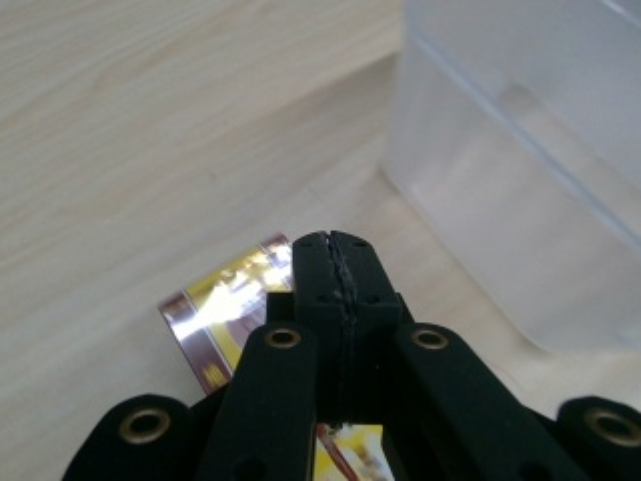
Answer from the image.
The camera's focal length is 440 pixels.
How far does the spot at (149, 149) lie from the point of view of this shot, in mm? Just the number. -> 227
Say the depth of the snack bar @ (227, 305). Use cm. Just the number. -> 19.3
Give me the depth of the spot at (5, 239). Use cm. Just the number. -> 20.0
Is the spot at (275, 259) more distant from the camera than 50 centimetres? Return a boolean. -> False
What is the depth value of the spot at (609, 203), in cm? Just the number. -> 22.9
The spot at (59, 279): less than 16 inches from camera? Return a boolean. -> True
